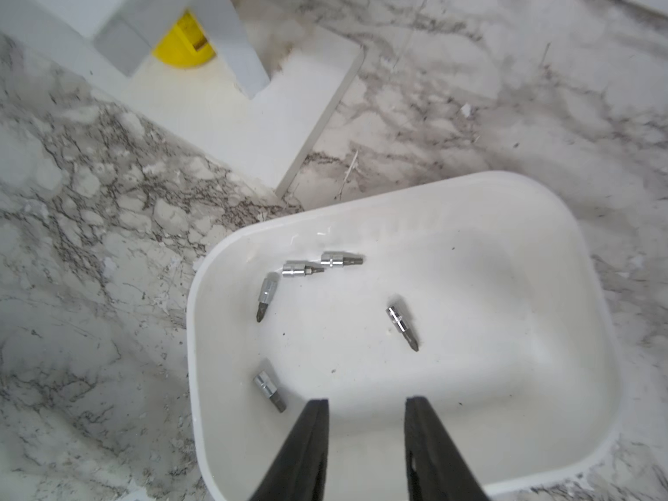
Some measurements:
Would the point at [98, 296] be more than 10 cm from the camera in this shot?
yes
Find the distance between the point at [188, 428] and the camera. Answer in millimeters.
242 mm
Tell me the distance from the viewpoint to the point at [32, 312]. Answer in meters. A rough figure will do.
0.28 m
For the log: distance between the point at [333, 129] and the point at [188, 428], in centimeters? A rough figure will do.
26 cm
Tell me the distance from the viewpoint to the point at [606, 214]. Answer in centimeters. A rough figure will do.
22 cm
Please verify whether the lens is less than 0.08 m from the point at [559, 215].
no
